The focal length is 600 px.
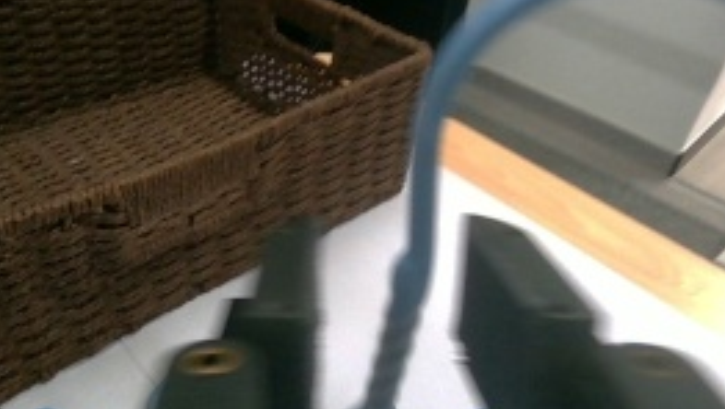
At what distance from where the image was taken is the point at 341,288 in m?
0.398

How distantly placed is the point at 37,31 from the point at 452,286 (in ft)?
1.236

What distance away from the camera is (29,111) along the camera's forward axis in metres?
0.496

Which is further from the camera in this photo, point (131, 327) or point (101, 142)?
point (101, 142)

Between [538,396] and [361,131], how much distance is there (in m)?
0.333

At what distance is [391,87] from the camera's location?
1.314 feet

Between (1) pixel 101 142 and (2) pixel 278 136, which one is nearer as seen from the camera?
(2) pixel 278 136

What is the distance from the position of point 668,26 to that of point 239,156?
1571 millimetres

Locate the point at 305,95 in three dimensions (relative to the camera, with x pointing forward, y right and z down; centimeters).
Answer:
(52.4, -5.0, -9.4)

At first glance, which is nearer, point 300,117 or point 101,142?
point 300,117

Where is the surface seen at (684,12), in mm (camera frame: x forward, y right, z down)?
(1547, 797, -475)

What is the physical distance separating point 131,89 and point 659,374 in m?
0.560

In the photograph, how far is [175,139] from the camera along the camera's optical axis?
1.666 ft

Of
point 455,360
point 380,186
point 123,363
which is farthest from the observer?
point 380,186

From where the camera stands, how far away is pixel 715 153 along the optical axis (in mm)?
1861

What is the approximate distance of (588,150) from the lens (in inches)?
70.95

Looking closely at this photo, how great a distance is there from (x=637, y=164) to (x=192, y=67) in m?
1.519

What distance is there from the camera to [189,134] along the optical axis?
1.688ft

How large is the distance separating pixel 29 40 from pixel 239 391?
19.73 inches

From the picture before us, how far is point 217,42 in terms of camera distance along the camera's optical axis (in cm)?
58.7

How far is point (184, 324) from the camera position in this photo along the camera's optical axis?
0.360 meters

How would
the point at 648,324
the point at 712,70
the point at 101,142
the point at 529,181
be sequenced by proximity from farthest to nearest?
the point at 712,70 → the point at 529,181 → the point at 101,142 → the point at 648,324

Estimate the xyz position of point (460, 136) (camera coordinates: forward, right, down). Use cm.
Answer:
(59.6, 9.5, -6.5)
